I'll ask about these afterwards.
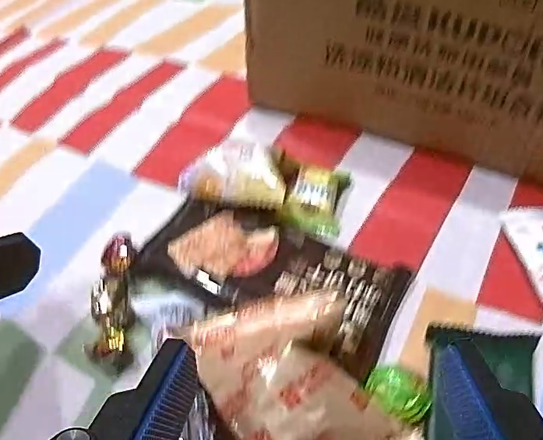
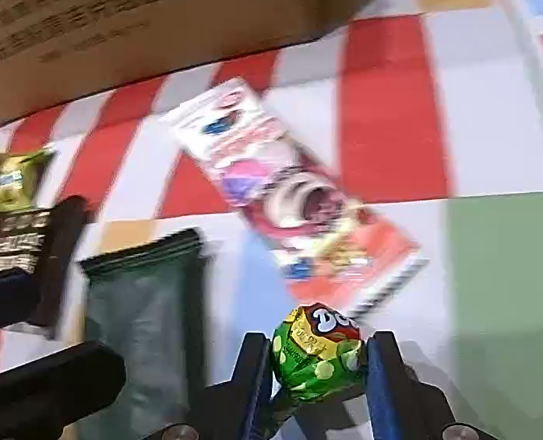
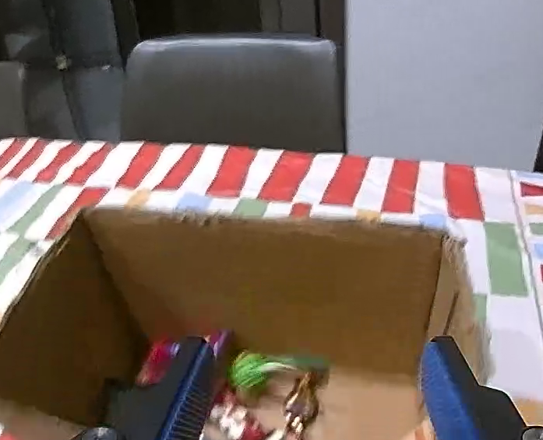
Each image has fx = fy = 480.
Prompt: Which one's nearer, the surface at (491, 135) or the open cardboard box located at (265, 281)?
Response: open cardboard box located at (265, 281)

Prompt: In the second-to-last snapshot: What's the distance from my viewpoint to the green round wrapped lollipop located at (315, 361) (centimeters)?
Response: 11.1

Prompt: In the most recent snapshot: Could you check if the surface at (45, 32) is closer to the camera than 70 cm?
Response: No

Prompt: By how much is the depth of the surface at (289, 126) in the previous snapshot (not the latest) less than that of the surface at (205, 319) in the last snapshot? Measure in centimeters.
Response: 13.7

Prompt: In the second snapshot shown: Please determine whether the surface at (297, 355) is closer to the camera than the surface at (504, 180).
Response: Yes

